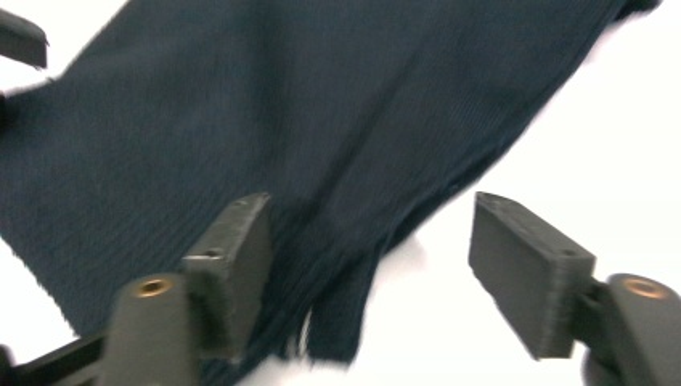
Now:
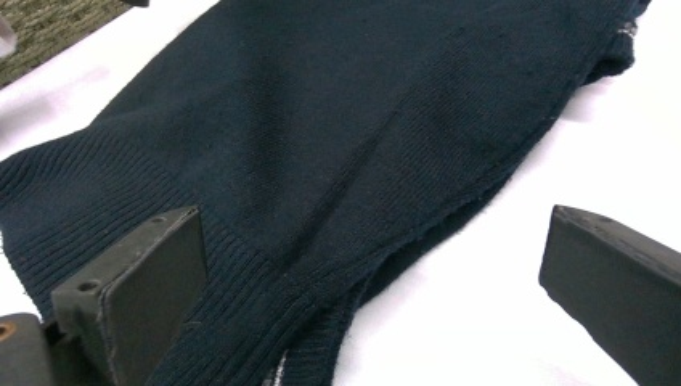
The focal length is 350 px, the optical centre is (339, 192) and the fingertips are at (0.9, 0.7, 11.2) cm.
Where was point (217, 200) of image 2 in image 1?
[222, 151]
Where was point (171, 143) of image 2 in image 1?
[161, 90]
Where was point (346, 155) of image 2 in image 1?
[362, 101]
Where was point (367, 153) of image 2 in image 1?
[385, 99]
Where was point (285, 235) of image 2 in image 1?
[302, 186]
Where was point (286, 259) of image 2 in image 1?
[307, 209]
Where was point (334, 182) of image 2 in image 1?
[351, 130]
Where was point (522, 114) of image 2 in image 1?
[545, 60]
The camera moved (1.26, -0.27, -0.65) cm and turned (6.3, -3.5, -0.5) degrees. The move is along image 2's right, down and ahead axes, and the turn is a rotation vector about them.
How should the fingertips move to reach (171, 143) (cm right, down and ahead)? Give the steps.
Match in image 1: (161, 90)
Lens distortion: small
Corrected for the turn = (161, 90) rotated by (-6.3, 3.5, 0.5) degrees = (192, 131)
Parallax in x = 192 - 171 = 21 px
Pixels from centre = 192 - 339 = -147 px
Depth = (focal length * move right - pixels from centre * move ahead) / parallax = (350 * 1.26 - (-147) * (-0.65)) / 21 = (441 - 95.55) / 21 = 345.45 / 21 = 16.4 cm
Right of the camera = (x - centre x) * depth / focal length = (171 - 339) * 16.4 / 350 = -7.9 cm
Down from the camera = (y - centre y) * depth / focal length = (143 - 192) * 16.4 / 350 = -2.3 cm
From the fingertips = (right, down, depth) - fingertips = (-7.9, -2.3, 16.4) - (0.9, 0.7, 11.2) = (-8.8, -3.0, 5.2) cm
Is that point where the fingertips would close? no
